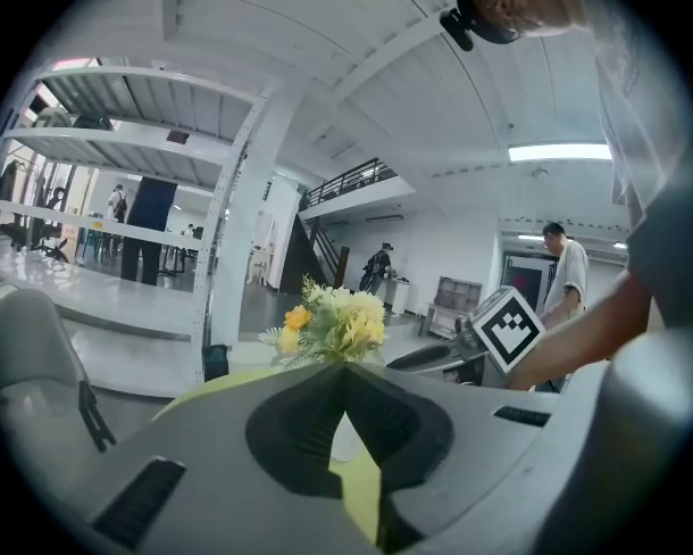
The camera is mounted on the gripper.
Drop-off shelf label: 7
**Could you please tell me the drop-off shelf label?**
7

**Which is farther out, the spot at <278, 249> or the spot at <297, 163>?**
the spot at <297, 163>

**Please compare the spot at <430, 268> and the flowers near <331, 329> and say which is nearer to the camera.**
the flowers near <331, 329>

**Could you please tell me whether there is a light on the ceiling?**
Yes, there is.

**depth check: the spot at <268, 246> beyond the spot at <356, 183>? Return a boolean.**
false

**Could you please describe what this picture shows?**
A wide-angle view from a gripper shows yellow and white flowers in front of its jaws, with shelves, a staircase and several people in a large white indoor space.

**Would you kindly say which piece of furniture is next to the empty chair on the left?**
The white metal shelving unit

